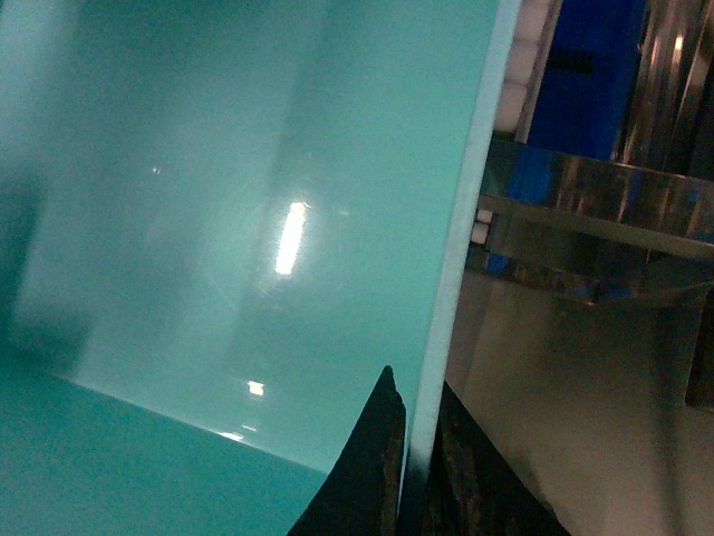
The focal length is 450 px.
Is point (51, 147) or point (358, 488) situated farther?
point (51, 147)

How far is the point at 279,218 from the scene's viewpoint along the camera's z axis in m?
0.186

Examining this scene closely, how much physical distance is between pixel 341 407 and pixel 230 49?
0.520 ft

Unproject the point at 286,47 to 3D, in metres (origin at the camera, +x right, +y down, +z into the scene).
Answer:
(-0.034, -0.098, 0.191)

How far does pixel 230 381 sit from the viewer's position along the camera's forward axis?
0.179 meters

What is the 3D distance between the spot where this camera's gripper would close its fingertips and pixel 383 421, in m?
0.024

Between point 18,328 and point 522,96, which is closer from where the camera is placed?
point 18,328

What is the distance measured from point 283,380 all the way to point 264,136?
0.102m

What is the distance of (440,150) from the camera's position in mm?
174

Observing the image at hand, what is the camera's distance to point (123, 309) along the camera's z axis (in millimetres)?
195

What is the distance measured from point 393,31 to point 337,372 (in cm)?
13.8

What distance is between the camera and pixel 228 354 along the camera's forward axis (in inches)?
7.21

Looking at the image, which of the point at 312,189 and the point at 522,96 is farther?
the point at 522,96

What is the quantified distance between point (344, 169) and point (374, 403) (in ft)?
0.398

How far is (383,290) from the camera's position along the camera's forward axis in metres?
0.175

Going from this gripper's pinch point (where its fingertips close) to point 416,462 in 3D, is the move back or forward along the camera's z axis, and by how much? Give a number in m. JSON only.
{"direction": "back", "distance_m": 0.024}

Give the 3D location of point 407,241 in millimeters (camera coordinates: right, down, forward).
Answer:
(16, -14, 175)

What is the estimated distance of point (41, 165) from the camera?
0.210 m

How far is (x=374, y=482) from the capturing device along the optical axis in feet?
0.220

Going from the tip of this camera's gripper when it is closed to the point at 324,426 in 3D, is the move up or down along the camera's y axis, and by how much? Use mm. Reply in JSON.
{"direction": "down", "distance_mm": 33}

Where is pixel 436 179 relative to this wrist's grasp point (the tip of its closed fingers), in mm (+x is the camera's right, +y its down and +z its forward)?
(18, -61, 72)

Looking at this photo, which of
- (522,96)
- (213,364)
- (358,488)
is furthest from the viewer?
(522,96)

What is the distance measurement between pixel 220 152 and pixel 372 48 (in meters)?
0.077

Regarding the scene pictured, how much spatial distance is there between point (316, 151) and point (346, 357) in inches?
3.35

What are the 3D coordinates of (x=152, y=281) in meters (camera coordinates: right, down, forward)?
(-0.093, 0.002, 0.195)

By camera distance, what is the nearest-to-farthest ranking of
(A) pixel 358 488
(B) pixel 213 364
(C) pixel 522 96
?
(A) pixel 358 488 → (B) pixel 213 364 → (C) pixel 522 96

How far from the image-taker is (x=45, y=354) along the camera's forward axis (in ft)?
0.674
